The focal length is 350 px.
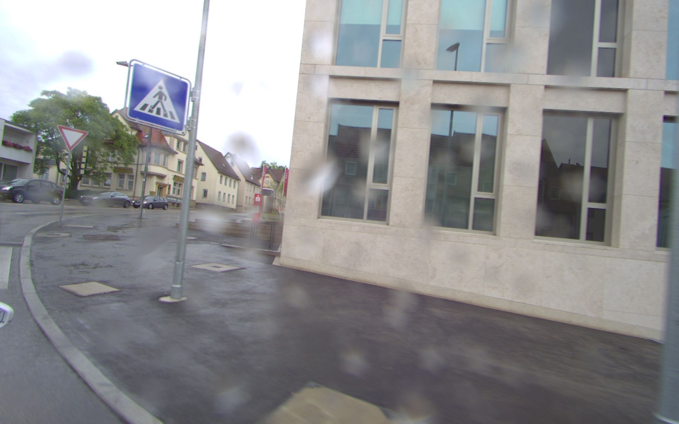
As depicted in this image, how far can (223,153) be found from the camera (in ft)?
17.4

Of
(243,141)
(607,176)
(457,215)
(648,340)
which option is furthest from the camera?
(457,215)

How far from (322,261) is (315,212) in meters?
1.27

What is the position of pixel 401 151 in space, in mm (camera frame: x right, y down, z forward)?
(1571, -1742, 9068)

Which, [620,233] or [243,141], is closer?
[243,141]

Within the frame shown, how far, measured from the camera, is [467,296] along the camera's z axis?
28.5 ft

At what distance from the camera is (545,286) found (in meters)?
8.53

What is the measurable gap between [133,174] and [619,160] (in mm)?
53745

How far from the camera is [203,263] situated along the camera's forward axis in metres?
8.26

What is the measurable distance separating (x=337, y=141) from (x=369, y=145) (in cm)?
88

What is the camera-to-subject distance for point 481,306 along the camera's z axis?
28.0 ft

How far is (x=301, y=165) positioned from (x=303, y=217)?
1351 millimetres

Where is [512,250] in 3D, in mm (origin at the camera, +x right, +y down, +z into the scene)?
(4260, 697, 8666)

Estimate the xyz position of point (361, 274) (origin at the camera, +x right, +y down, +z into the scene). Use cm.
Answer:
(54, 131, 906)

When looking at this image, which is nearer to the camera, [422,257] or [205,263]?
[205,263]

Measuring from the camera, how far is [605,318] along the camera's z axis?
8328mm

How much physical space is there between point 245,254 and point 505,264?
23.7 feet

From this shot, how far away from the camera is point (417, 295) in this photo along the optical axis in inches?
337

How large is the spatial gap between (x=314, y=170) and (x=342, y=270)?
105 inches

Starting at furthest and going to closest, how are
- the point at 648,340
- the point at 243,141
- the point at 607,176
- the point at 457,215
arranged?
the point at 457,215
the point at 607,176
the point at 648,340
the point at 243,141

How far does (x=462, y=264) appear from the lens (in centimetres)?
876

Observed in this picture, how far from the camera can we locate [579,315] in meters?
8.39
